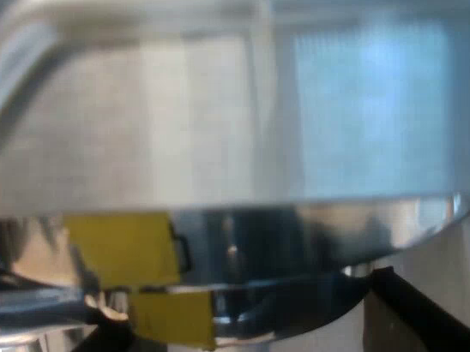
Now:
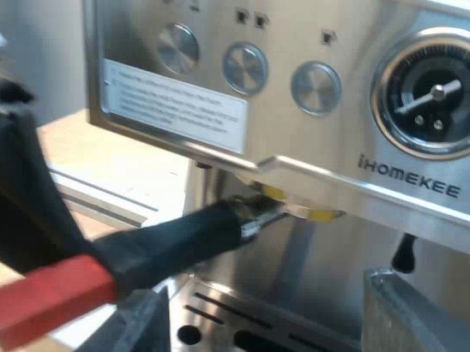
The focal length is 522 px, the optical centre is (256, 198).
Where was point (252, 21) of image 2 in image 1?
out of view
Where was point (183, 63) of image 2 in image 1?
out of view
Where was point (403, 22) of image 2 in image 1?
out of view
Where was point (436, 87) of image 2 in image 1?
out of view
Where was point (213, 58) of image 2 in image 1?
out of view
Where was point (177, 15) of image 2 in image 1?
out of view
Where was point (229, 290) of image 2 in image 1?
out of view
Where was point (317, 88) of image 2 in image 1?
out of view
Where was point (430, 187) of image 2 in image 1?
out of view
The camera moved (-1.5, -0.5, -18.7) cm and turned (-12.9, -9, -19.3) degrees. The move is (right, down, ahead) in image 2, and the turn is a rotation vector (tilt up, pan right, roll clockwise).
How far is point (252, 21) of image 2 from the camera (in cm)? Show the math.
Match in image 1: out of view, so can't triangulate
Estimated depth ≈ 20.0 cm
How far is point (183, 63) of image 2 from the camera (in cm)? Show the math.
Match in image 1: out of view, so can't triangulate
Estimated depth ≈ 22.0 cm
